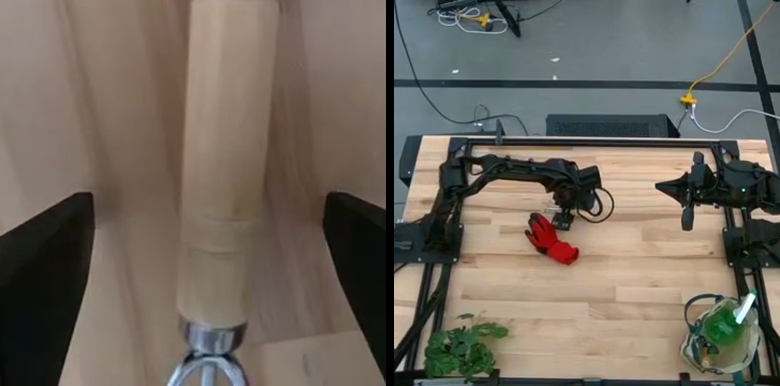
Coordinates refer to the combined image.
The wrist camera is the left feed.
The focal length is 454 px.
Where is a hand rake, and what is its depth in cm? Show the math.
Position in the image: (231, 120)
Endpoints: (184, 131), (267, 136)
Size in pixels = √((267 - 184)² + (136 - 131)²) = 83 px
Physical size ≈ 1.7 cm
Distance = focal length × physical size / size in pixels = 454 × 1.7 / 83 = 9.3 cm
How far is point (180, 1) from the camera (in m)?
0.097
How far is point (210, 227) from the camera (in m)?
0.094
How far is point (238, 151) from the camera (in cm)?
9.1
